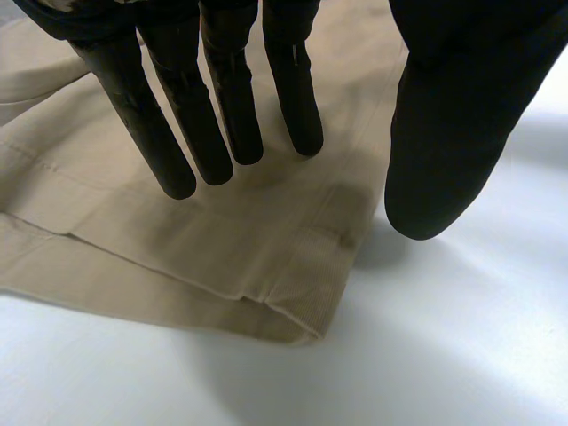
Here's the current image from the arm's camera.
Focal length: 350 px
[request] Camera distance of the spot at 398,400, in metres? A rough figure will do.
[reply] 0.19
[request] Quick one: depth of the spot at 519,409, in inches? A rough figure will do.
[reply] 7
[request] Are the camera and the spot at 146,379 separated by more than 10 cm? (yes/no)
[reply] Yes.
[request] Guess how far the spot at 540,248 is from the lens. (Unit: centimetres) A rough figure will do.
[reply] 22
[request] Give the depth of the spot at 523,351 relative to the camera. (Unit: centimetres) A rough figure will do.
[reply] 19
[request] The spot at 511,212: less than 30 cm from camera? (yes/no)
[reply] Yes.
